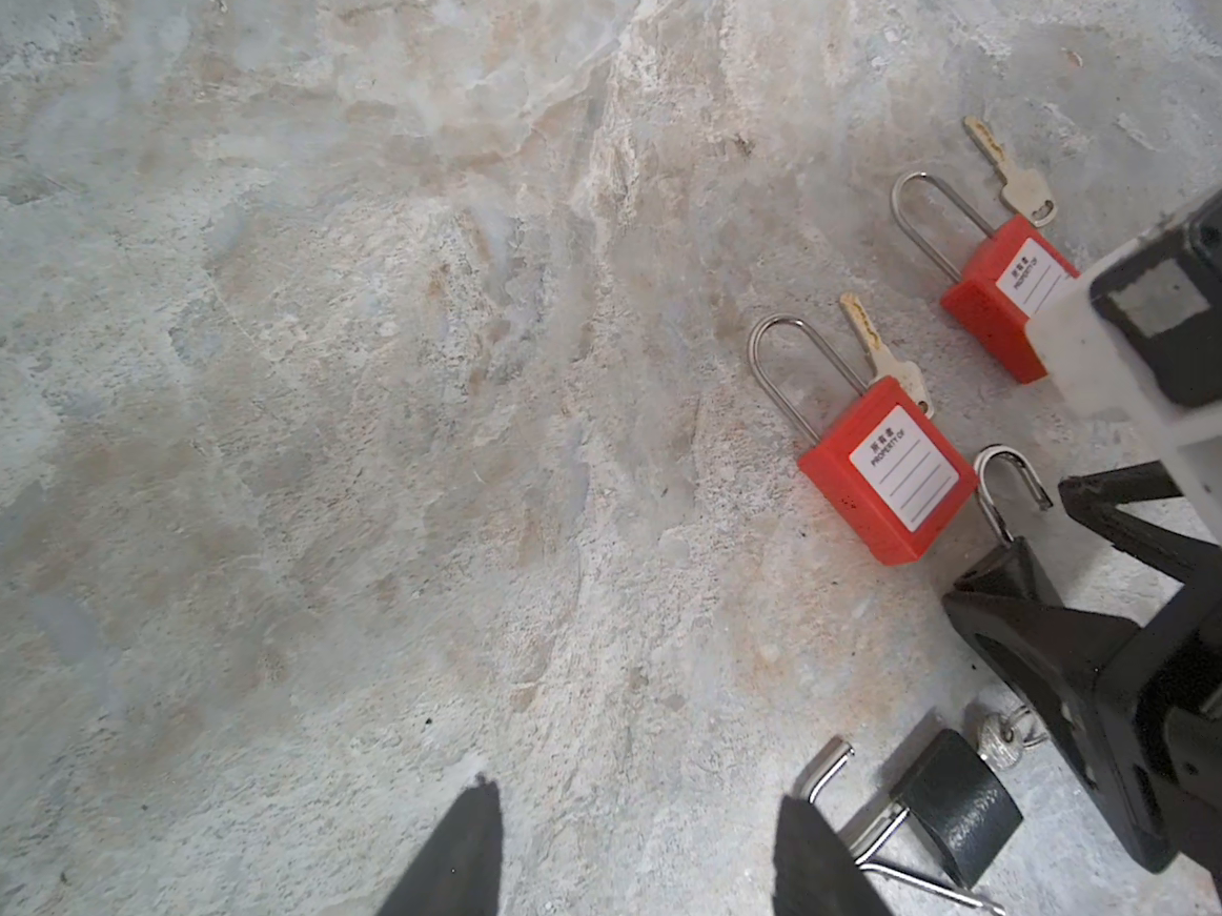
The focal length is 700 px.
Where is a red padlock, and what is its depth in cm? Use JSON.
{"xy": [882, 463], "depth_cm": 22.8}
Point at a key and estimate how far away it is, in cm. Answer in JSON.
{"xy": [890, 366], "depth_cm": 25.9}
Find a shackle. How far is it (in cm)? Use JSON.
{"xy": [770, 322], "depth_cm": 25.3}
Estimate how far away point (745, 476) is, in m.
0.24
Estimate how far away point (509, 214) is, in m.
0.24
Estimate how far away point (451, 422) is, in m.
0.22
